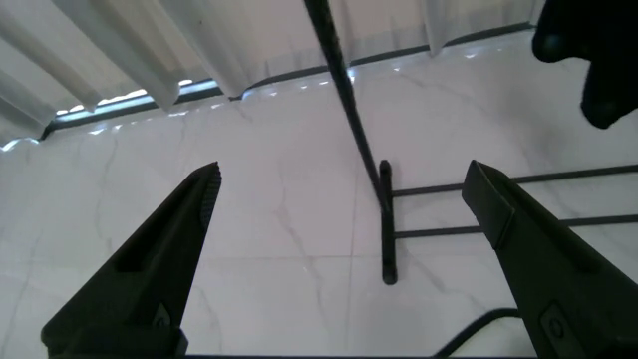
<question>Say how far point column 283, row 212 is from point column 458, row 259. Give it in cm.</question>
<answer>57.2</answer>
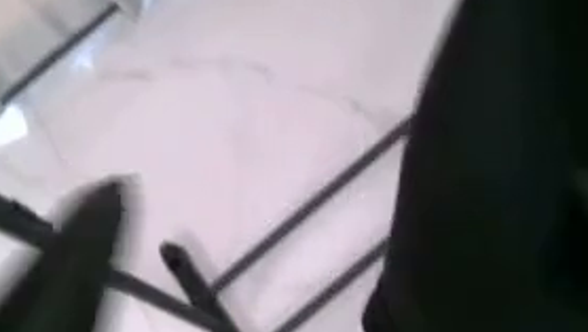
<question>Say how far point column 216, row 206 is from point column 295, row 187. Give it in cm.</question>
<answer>15.1</answer>
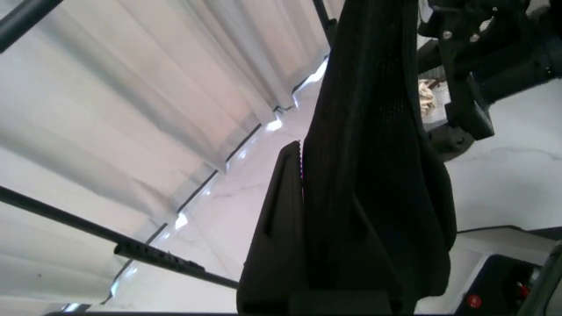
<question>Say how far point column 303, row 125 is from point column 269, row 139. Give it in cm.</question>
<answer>21.6</answer>
